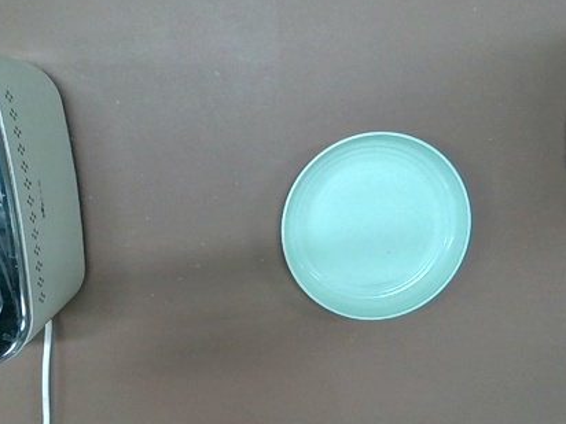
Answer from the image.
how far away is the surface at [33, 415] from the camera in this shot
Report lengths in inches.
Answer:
22.6 in
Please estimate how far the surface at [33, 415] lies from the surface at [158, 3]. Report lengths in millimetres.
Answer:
469 mm
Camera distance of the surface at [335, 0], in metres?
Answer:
0.551 m
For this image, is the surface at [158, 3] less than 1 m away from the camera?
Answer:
yep
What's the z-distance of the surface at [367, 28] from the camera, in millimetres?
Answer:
557 mm
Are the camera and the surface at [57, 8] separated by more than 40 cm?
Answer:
yep
